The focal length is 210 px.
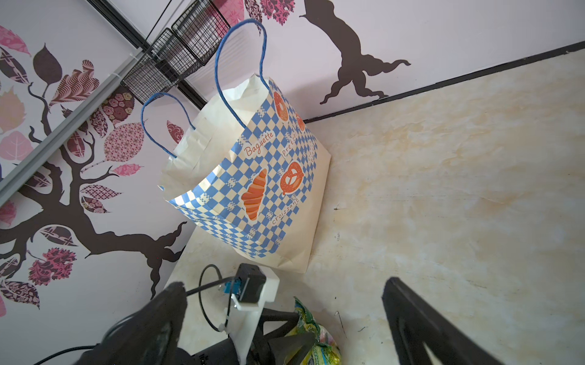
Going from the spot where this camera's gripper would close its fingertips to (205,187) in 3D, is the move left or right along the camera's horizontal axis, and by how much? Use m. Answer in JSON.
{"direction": "left", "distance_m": 0.096}

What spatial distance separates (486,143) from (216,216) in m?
0.445

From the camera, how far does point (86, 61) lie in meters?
0.600

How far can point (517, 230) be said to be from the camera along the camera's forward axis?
0.873 ft

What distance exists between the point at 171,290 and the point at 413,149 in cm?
45.8

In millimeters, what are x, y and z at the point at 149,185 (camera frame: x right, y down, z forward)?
(-462, 40, 708)

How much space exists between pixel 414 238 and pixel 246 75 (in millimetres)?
637

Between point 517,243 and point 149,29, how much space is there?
3.137 ft

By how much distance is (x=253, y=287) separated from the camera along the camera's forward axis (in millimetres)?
232

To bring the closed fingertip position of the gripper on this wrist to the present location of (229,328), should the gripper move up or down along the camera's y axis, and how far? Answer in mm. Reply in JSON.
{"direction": "down", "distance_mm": 141}

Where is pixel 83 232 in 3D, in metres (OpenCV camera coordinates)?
(-0.567, 0.159, 0.579)

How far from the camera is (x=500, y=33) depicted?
0.395 meters

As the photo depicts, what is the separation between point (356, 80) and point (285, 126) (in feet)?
1.180

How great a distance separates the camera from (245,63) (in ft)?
2.135

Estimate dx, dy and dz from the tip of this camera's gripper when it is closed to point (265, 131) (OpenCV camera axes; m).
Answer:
(-0.026, -0.106, 0.196)

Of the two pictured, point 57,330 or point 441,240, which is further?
point 57,330

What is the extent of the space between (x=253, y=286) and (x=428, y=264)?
0.255 m

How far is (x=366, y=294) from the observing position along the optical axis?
0.324 meters

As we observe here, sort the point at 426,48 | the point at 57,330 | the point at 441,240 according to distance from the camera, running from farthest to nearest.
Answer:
the point at 57,330 → the point at 426,48 → the point at 441,240

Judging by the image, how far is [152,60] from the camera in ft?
2.304

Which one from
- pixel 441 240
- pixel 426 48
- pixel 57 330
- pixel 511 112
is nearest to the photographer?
pixel 441 240

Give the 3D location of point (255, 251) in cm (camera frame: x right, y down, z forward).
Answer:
(-4.8, 12.3, 34.5)

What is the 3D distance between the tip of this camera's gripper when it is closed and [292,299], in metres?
0.344

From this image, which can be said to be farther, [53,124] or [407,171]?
[53,124]

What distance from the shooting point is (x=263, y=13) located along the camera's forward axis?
516 millimetres

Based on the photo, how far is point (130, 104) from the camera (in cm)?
67.8

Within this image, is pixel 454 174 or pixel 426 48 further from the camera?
pixel 426 48
